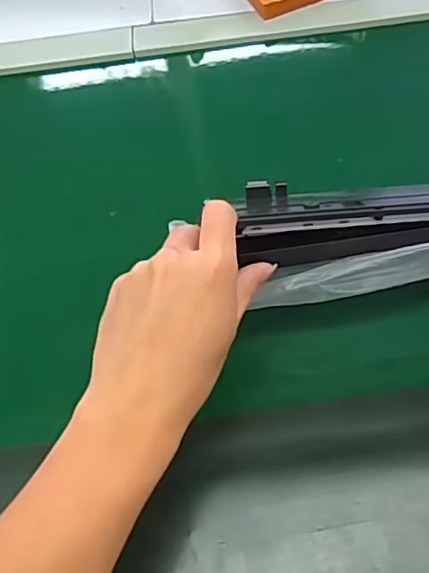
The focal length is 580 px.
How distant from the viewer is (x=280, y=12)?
618 millimetres

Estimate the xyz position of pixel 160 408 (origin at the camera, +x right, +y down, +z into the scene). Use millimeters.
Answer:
(-26, 64, 316)

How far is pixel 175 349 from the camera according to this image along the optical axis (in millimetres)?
317

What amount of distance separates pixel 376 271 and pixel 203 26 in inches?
15.79

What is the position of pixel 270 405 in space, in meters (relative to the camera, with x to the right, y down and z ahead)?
(0.041, 0.081, 0.401)

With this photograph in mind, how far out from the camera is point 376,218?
0.392 meters

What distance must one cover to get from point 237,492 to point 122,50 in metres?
0.470

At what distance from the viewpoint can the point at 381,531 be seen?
0.358m

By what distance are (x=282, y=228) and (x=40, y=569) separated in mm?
242

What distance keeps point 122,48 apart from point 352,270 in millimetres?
399

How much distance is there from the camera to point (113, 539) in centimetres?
30.5

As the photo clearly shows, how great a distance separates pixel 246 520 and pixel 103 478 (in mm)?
119

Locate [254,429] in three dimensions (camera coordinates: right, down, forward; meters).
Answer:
(0.030, 0.096, 0.398)

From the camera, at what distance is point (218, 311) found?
12.88 inches

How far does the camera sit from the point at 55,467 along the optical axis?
0.302 metres

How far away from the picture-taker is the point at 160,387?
1.035 ft

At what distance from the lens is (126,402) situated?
311mm
